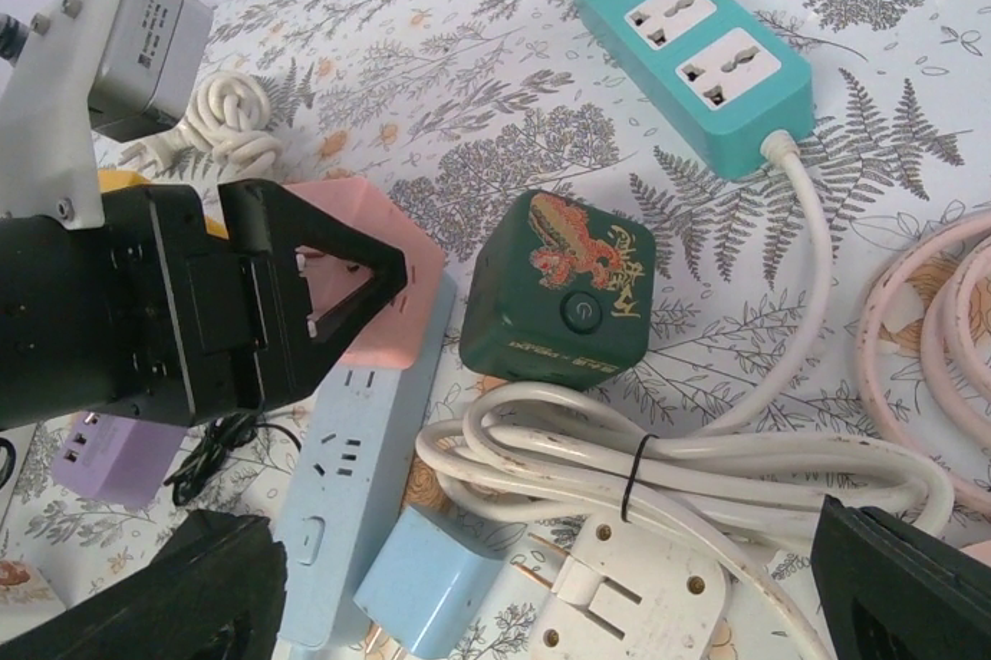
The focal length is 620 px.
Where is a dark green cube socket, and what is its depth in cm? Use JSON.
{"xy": [556, 329], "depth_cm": 20.5}
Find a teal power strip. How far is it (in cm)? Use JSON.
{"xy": [717, 71], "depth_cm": 26.3}
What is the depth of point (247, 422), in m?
0.318
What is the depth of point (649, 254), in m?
0.228
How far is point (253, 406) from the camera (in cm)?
18.0
